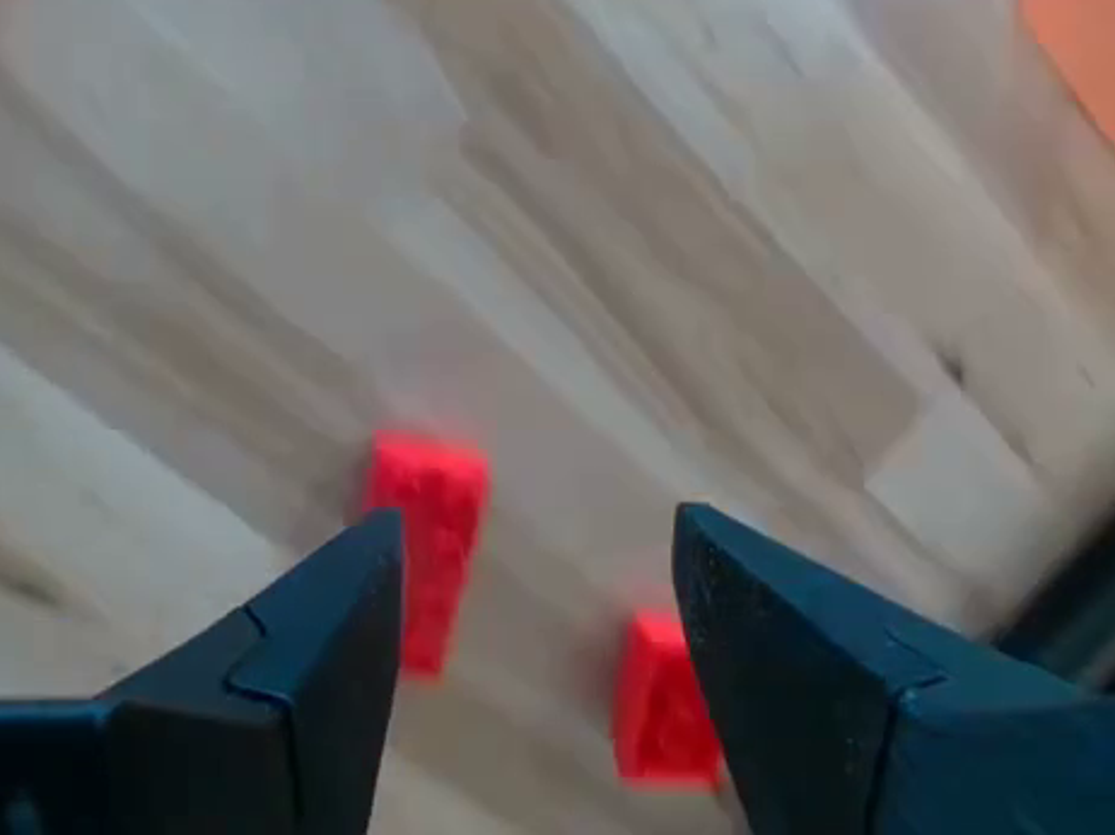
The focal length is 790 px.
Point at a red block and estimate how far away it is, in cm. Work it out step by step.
Location: (664, 734)
Edge pixels: (667, 614), (667, 785)
Size in pixels = 785 - 614 = 171 px
Actual size: about 5.5 cm
Depth = focal length * actual size / size in pixels = 790 * 5.5 / 171 = 25.4 cm
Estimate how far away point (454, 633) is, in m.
0.247
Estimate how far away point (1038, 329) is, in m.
0.262
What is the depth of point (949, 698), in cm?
5.7
